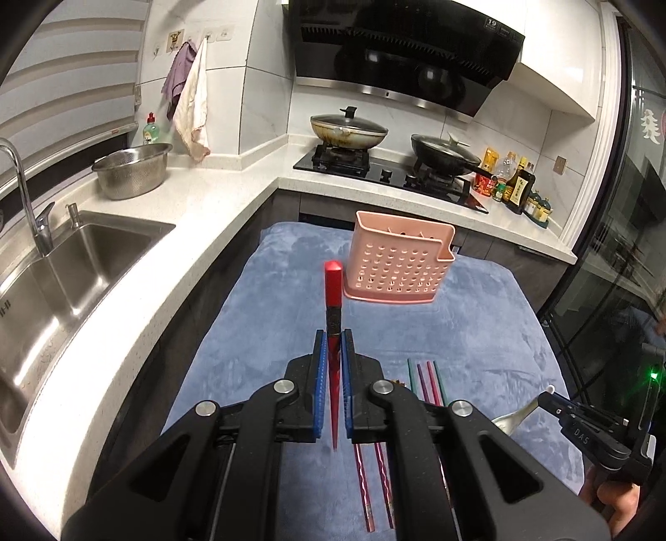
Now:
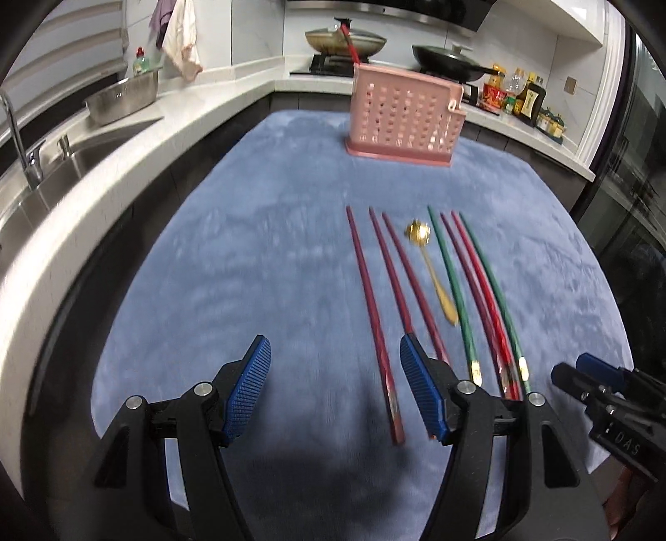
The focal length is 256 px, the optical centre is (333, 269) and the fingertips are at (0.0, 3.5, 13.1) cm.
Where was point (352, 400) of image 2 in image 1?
[343, 508]
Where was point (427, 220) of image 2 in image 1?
[406, 375]
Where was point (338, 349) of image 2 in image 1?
[335, 479]
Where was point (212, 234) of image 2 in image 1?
[236, 384]
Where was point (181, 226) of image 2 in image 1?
[206, 369]
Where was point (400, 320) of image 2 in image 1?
[376, 460]
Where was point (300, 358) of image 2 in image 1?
[311, 485]
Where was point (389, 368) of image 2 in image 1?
[366, 489]
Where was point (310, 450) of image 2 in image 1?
[317, 534]
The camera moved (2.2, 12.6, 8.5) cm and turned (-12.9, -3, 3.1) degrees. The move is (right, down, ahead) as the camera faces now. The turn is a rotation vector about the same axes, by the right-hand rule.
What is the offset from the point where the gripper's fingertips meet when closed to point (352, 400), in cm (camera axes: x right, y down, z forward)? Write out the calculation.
Match in image 1: (343, 508)
Lens distortion: too large to triangulate
Depth: about 16.1 cm
Right of the camera: about 1.3 cm
Down from the camera: about 9.1 cm
Offset = (right, down, depth) - fingertips = (1.3, 9.1, 16.1) - (0.0, 3.5, 13.1) = (1.3, 5.6, 3.0) cm
Is that point where the fingertips would close? no
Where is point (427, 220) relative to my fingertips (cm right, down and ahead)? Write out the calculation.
Match in image 1: (406, 375)
Lens distortion: too large to triangulate
Depth: about 28.8 cm
Right of the camera: about 11.2 cm
Down from the camera: about -5.9 cm
Offset = (right, down, depth) - fingertips = (11.2, -5.9, 28.8) - (0.0, 3.5, 13.1) = (11.2, -9.4, 15.7) cm
Is that point where the fingertips would close? no
